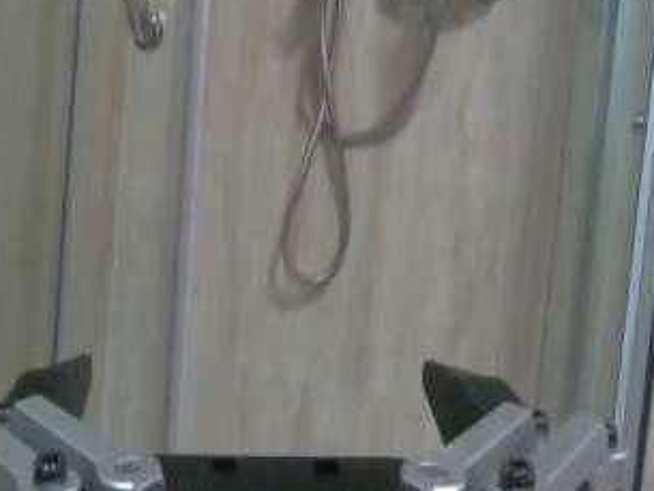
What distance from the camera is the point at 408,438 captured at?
47.53 inches

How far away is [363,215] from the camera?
47.06 inches

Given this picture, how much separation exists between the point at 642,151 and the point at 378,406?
574mm

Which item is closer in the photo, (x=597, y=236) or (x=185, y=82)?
(x=185, y=82)

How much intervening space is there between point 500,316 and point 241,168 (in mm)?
460

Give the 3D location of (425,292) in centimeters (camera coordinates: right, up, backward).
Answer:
(15.4, -5.5, -118.8)

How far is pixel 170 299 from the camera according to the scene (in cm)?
48.9

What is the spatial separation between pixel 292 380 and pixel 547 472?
109.4cm

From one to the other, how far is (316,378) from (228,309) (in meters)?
0.17

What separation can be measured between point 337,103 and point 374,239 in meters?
0.18

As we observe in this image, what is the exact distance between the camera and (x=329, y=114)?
3.914ft

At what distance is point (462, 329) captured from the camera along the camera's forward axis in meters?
1.18

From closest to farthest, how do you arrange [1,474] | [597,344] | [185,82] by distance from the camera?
[1,474], [185,82], [597,344]

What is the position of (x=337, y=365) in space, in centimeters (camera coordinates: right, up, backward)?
(1.2, -14.9, -121.8)

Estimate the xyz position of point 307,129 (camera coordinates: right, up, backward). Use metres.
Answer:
(-0.036, 0.150, -1.200)

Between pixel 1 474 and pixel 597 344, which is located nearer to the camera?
pixel 1 474

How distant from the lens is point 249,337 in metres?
1.24

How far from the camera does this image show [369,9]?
3.855 feet

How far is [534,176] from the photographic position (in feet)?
3.78

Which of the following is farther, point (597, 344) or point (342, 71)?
point (342, 71)

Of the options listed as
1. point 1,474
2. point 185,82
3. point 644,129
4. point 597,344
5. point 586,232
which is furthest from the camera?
point 586,232

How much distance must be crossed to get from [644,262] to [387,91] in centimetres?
50.2

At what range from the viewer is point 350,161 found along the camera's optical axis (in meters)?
1.19
